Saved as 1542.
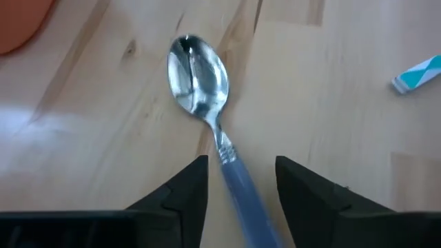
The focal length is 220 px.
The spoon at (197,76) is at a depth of 13.3 centimetres.
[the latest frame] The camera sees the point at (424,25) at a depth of 14.4 centimetres.
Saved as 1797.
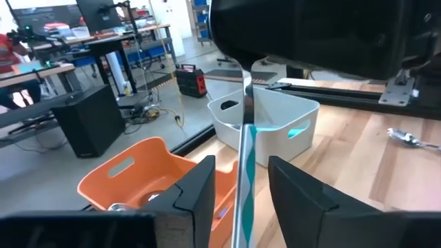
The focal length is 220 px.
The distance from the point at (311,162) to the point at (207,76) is 400.4 centimetres.
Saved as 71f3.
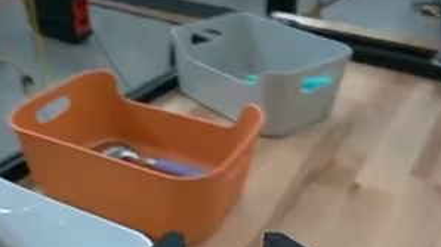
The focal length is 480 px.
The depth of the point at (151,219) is 37.3 centimetres.
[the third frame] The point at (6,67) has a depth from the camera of 285.5 centimetres.
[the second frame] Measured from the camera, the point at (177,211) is 5.7 centimetres away.
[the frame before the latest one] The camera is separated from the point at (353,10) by 9.6 centimetres.
